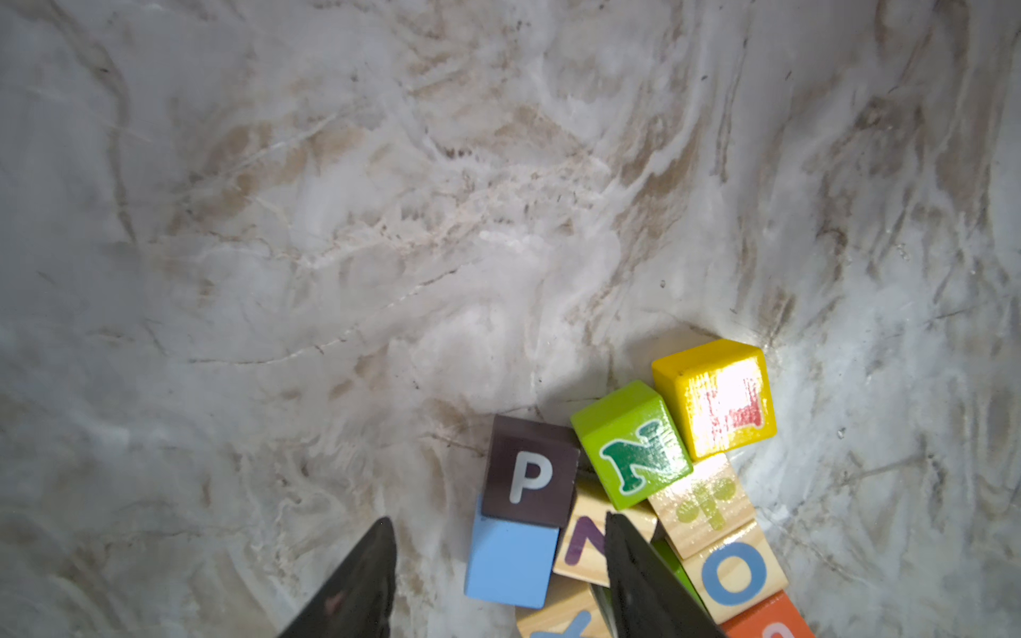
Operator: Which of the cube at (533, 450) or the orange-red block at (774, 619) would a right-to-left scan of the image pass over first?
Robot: The orange-red block.
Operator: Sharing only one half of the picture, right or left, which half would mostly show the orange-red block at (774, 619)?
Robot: Right.
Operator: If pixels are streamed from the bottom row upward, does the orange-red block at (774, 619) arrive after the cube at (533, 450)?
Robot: No.
